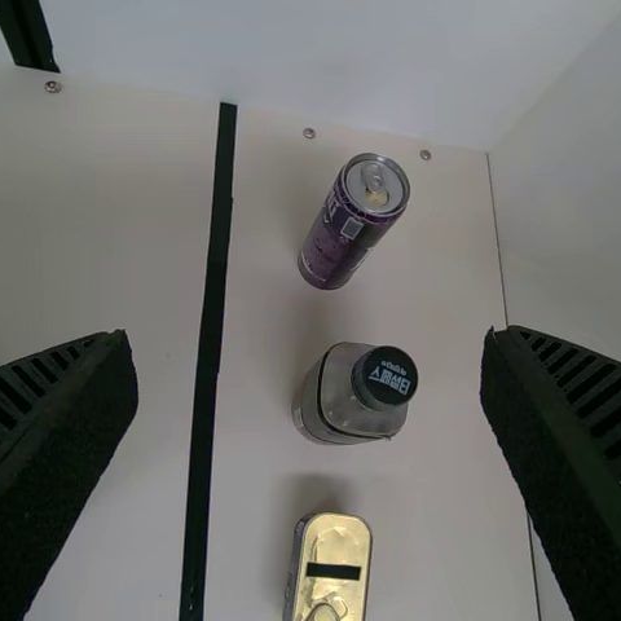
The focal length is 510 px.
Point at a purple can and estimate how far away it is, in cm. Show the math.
Pixel: (368, 197)
Endpoints: (325, 200), (377, 242)
Size in pixels = √((377 - 325)² + (242 - 200)²) = 67 px
Real size ≈ 5.3 cm
Distance from the camera = focal length · real size / size in pixels = 510 · 5.3 / 67 = 40.3 cm
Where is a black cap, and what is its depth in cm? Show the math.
Pixel: (386, 375)
Endpoints: (352, 377), (417, 377)
Size in pixels = 417 - 352 = 65 px
Real size ≈ 4.1 cm
Distance from the camera = focal length · real size / size in pixels = 510 · 4.1 / 65 = 32.2 cm
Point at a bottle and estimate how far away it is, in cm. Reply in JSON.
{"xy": [353, 395], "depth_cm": 33.0}
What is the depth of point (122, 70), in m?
0.499
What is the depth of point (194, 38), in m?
0.467
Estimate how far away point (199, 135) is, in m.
0.522
